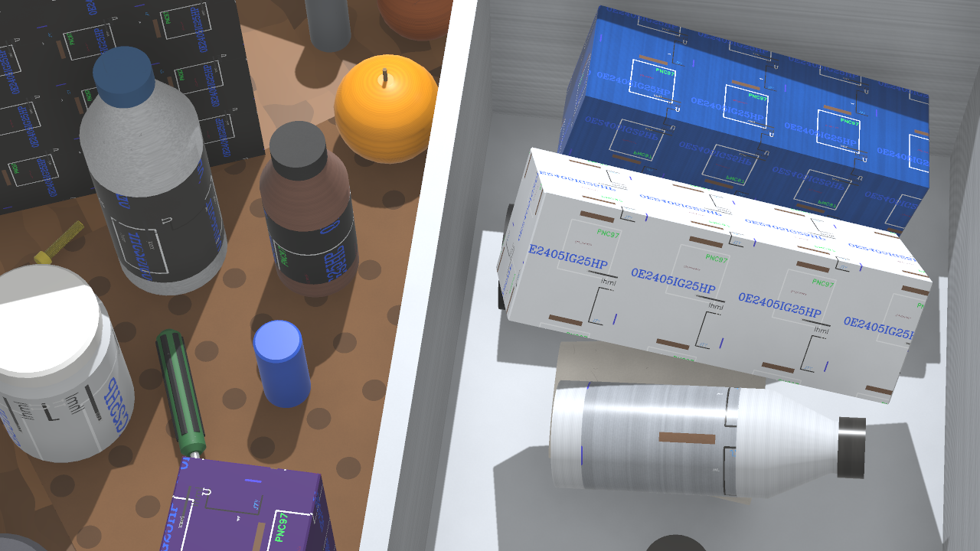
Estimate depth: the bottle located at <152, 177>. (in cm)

Approximately 109.4 cm

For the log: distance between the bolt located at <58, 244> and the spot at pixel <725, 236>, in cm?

Approximately 41.8 cm

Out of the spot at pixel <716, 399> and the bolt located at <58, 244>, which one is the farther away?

The bolt located at <58, 244>

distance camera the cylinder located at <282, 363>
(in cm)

Approximately 111.5 cm

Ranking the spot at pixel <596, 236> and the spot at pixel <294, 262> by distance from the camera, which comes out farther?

The spot at pixel <294, 262>

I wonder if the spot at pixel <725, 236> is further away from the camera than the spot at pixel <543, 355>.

No

